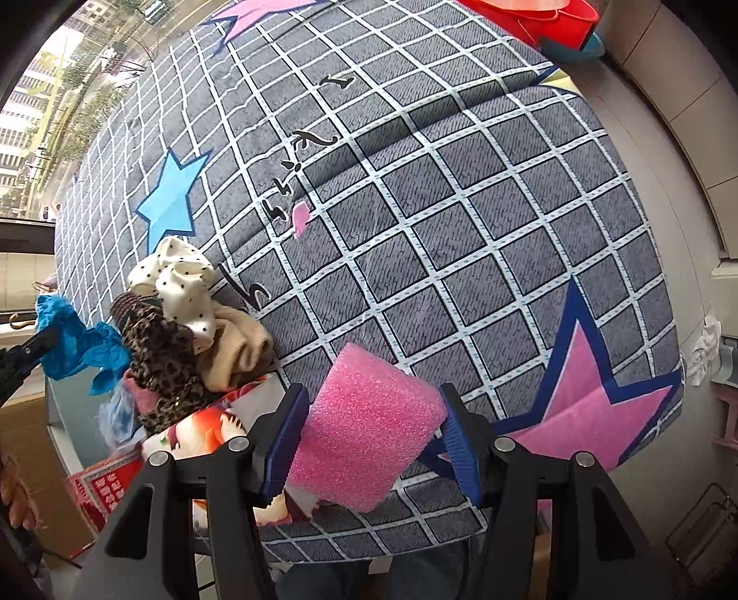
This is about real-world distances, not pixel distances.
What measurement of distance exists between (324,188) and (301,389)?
141 millimetres

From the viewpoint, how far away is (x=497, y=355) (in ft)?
0.55

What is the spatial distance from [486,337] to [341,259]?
108 millimetres

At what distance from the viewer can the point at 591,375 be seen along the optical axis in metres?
0.15

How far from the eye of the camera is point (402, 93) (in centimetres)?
16.6

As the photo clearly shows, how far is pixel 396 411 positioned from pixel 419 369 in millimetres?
85

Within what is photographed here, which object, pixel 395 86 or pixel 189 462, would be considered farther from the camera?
pixel 395 86

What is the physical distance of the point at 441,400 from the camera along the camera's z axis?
105 millimetres

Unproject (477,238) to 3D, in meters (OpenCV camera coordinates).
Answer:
(0.067, -0.049, 0.168)

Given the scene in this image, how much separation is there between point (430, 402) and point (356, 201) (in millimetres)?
139

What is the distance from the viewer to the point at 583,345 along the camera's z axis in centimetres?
15.2

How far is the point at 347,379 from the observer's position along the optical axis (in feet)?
0.33

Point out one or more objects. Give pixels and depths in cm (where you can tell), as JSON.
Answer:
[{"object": "leopard-print cloth", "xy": [161, 355], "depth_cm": 14.9}, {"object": "cream dotted scrunchie", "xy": [180, 276], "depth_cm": 14.8}, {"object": "pink foam block", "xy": [364, 429], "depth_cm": 10.1}, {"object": "red bowl", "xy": [530, 14]}, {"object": "mat", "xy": [461, 221], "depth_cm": 17.0}, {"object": "tan cloth", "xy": [235, 346], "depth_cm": 16.8}]

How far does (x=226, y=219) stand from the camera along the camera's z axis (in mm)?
203

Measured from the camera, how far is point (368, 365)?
0.11 m

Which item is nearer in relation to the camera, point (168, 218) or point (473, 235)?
point (473, 235)

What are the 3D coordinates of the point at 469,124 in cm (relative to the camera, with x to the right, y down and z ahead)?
(6.9, -13.5, 16.0)

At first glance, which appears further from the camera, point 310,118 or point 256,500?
point 310,118
